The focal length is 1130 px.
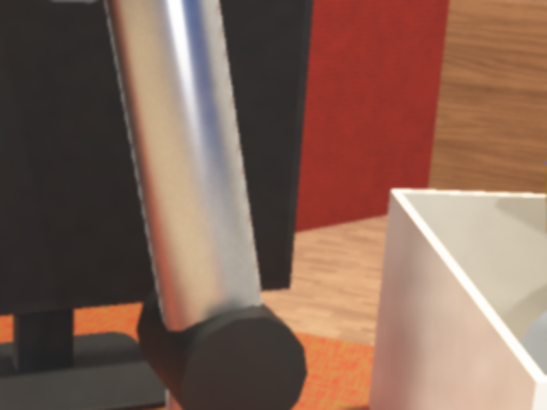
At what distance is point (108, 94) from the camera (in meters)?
1.040

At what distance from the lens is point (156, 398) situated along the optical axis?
1.067m

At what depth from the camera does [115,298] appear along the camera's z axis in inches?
43.47

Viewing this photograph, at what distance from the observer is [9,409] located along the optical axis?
3.363 ft

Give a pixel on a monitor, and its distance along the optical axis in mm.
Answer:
[5,193], 1027 mm

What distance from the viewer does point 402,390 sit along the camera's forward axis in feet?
3.212

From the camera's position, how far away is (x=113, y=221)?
42.48 inches

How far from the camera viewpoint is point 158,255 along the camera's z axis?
85.1 centimetres

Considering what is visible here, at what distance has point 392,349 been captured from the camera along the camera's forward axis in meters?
1.020
